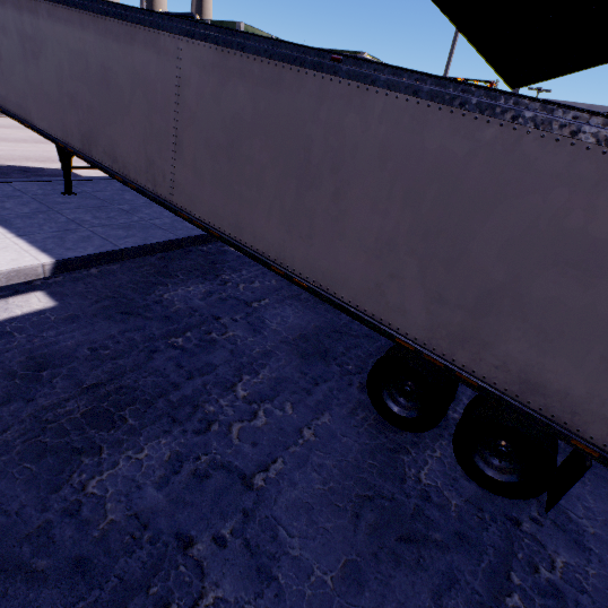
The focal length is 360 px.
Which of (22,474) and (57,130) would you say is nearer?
(22,474)

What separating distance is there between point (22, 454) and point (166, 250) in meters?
4.50

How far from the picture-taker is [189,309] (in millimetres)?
6383

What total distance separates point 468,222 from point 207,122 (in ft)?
13.1

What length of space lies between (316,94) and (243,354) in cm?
372

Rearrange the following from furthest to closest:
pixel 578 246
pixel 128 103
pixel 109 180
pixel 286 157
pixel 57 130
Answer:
pixel 109 180
pixel 57 130
pixel 128 103
pixel 286 157
pixel 578 246

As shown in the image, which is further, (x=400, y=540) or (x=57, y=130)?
(x=57, y=130)

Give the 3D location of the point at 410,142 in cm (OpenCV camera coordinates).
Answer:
(112, -169, 365)

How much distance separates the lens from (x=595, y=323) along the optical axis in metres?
3.17

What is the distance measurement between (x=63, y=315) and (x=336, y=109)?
16.0 feet

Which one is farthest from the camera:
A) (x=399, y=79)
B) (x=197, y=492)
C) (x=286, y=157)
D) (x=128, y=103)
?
(x=128, y=103)

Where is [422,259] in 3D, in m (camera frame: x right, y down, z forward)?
(1.33, -0.51, 3.96)

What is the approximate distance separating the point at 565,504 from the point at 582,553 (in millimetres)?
583

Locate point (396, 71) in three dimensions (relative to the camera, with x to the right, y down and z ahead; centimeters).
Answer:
(95, -239, 356)

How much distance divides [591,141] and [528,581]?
13.6 ft

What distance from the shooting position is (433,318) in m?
4.09

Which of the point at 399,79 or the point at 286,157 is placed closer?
the point at 399,79

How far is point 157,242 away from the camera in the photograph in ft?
23.7

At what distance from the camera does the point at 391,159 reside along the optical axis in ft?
12.5

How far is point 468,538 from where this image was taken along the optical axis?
3841 mm

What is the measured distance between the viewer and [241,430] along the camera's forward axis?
4.47 m

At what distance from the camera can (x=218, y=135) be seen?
5.22m

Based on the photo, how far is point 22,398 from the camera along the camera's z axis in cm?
428
